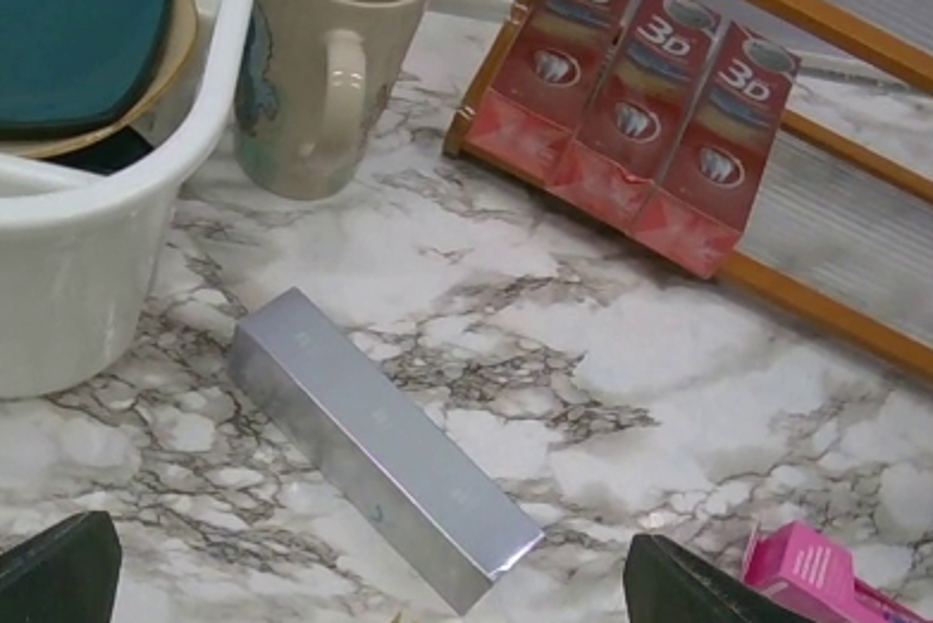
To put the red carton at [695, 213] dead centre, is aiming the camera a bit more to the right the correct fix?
Yes.
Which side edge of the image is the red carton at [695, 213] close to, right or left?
Right.
